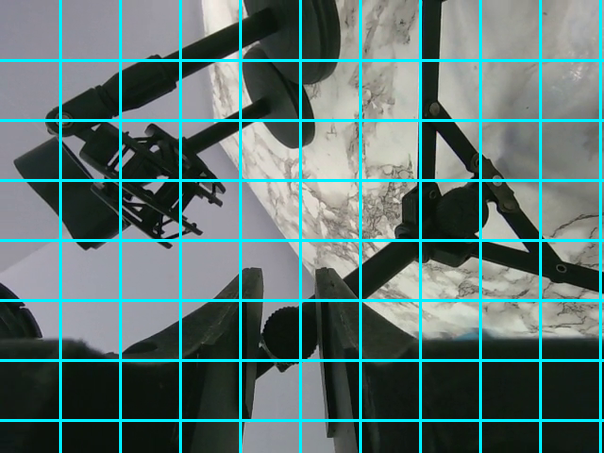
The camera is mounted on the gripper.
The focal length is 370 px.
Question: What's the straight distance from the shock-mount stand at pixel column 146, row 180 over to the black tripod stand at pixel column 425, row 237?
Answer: 15.7 cm

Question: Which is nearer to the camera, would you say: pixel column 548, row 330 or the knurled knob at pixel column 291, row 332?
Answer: the knurled knob at pixel column 291, row 332

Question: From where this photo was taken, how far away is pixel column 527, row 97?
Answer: 16.7 cm

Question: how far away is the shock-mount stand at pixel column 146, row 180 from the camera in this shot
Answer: 21.4 cm

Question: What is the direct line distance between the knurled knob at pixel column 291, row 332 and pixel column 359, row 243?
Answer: 30.8 cm

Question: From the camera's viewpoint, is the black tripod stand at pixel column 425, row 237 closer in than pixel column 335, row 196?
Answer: yes

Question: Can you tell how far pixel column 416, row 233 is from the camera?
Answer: 17.2 cm

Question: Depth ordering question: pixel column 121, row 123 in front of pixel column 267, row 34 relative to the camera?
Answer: no

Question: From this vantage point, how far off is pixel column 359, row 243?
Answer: 44.1 cm

